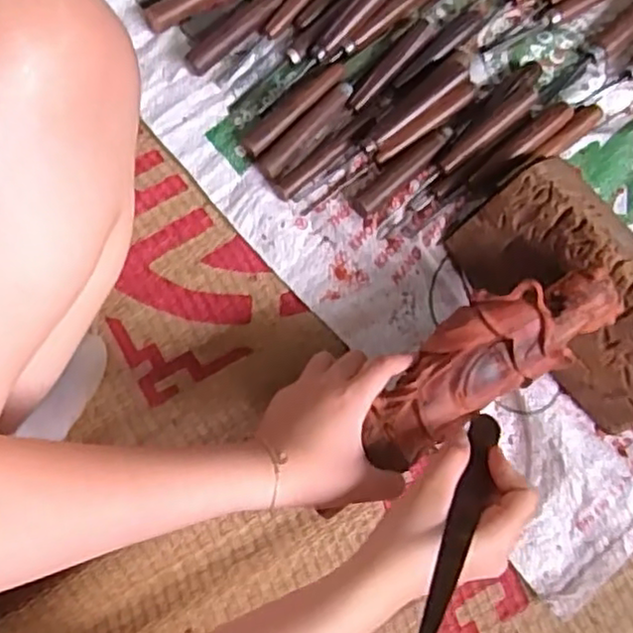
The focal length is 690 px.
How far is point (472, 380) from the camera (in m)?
0.475
